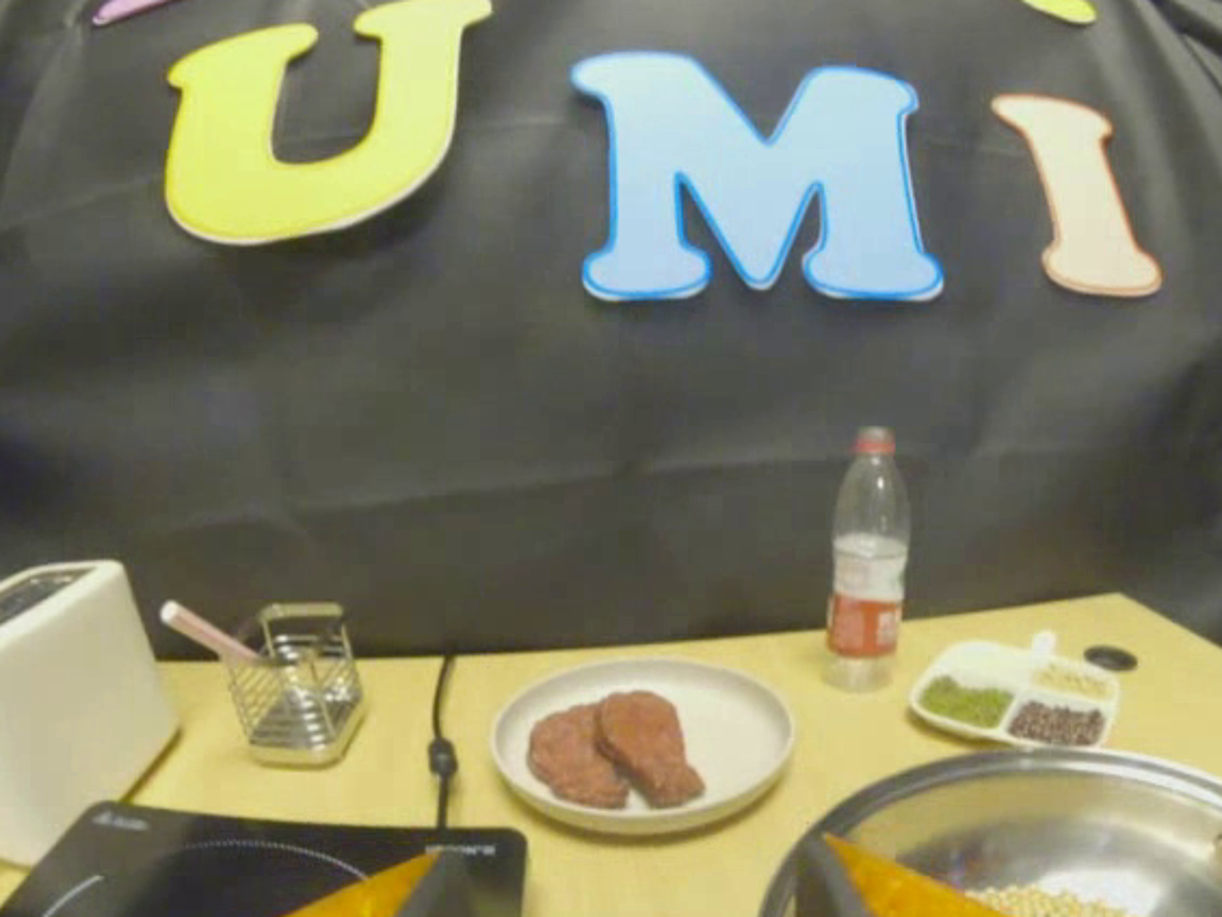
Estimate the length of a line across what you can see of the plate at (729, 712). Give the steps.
Actual size ≈ 21.3 cm
Edges: (492, 746), (792, 746)
Size in pixels = 792 − 492 = 300 px
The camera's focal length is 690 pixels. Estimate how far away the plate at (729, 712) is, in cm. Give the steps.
Distance from the camera = focal length × actual size ÷ size in pixels = 690 × 21.3 ÷ 300 = 49.0 cm
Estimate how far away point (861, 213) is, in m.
0.557
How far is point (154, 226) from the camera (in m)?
0.485
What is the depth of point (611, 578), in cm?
64.2
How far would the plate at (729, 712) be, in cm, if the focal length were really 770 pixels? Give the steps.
Distance from the camera = focal length × actual size ÷ size in pixels = 770 × 21.3 ÷ 300 = 54.7 cm
